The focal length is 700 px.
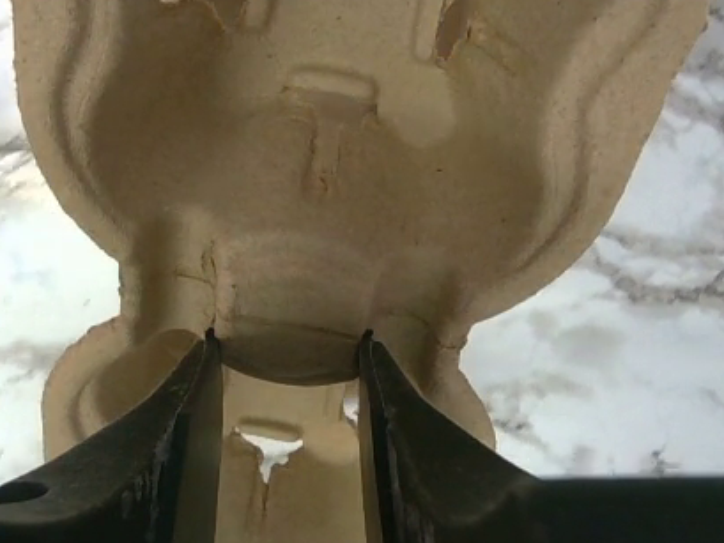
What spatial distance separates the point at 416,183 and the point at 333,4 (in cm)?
3.8

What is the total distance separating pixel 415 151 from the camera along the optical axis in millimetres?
141

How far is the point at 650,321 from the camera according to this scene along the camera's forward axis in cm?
31.0

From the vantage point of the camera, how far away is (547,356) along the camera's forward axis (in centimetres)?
31.9

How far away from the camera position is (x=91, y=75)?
0.11m

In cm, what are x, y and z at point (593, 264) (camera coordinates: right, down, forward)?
(9.8, -0.3, 30.0)

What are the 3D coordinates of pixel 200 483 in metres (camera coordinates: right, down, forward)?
(-0.022, 0.029, 0.094)

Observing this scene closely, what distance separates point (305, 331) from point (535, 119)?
0.06 meters

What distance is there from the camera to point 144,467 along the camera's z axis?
7.9 cm

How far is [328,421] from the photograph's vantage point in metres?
0.17

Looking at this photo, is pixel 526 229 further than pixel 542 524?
Yes

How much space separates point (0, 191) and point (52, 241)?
0.03 meters

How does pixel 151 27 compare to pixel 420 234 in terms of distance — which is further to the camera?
pixel 420 234

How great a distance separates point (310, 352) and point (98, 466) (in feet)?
0.22

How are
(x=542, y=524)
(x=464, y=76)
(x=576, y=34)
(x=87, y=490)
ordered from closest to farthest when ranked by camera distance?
(x=542, y=524), (x=87, y=490), (x=576, y=34), (x=464, y=76)

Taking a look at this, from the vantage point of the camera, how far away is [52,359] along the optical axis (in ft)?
1.07

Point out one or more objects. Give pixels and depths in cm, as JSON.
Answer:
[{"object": "brown pulp cup carrier", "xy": [372, 62], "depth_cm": 13.6}]

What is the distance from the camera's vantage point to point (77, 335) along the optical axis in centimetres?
32.2
